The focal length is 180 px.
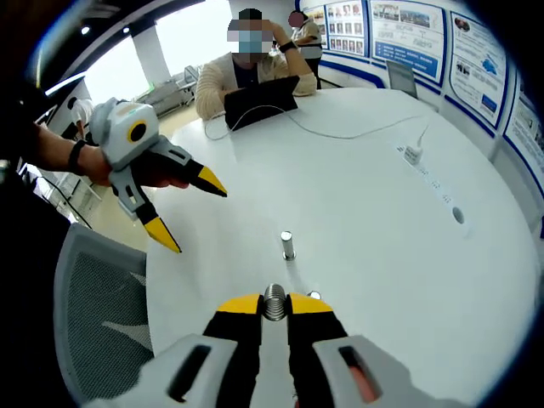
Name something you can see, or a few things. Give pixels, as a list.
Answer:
- spring [272, 301]

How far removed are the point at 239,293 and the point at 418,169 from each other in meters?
0.426

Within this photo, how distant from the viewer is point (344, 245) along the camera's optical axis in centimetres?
23.2

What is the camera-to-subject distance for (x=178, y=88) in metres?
2.934

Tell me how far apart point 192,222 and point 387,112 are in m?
0.670

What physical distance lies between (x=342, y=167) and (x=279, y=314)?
300 millimetres

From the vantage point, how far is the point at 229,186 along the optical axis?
1.073 ft

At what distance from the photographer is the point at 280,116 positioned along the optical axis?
48.0 centimetres

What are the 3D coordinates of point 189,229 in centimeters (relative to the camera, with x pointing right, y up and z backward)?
(-14.7, -3.1, -28.1)

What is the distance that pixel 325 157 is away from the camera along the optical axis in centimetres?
34.4

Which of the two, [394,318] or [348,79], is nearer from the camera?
[394,318]

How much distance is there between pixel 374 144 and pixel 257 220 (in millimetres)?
327

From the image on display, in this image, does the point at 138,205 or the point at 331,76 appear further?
the point at 331,76

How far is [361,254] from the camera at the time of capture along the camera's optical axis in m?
0.220

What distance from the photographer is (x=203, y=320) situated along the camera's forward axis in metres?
0.190

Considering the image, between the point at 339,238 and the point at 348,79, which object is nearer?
the point at 339,238

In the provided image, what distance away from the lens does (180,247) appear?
10.30 inches

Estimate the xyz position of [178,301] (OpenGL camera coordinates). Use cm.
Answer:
(-14.2, -13.2, -20.8)
